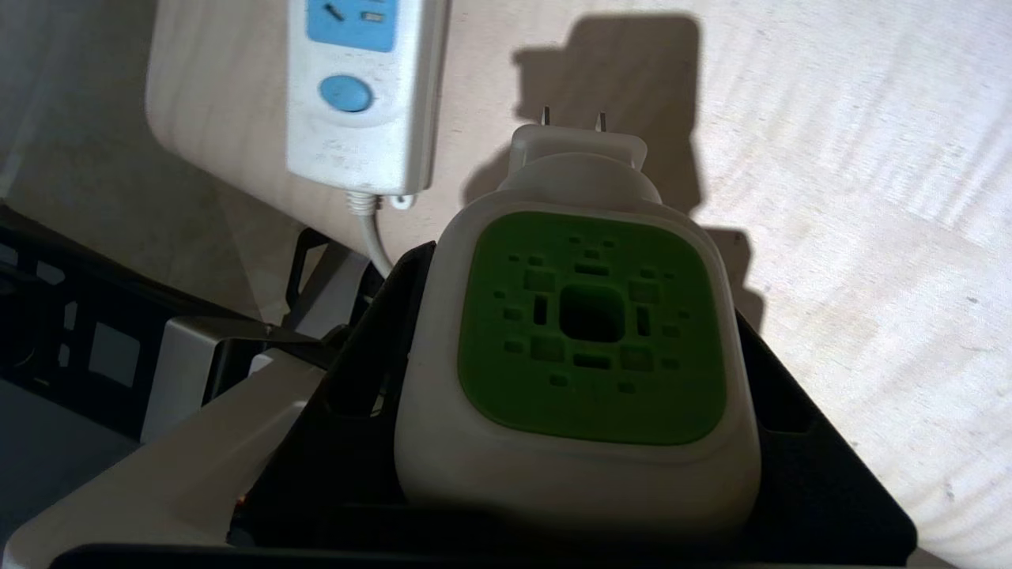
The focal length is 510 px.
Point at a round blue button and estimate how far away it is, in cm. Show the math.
Pixel: (345, 93)
Edge pixels: (320, 93), (371, 93)
Size in the image = 371 - 320 = 51 px
Real size ≈ 2.1 cm
Depth = focal length · real size / size in the image = 510 · 2.1 / 51 = 21.0 cm
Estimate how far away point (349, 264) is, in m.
0.876
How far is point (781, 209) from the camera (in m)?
0.194
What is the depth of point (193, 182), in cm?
119.4
